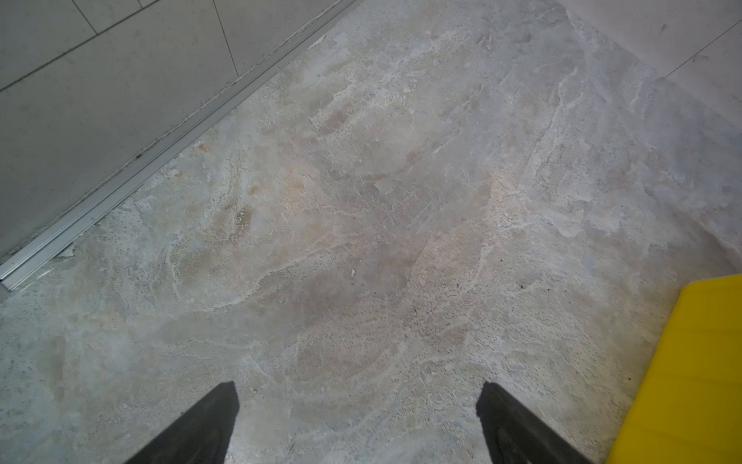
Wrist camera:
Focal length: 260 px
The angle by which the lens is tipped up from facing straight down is 22°.
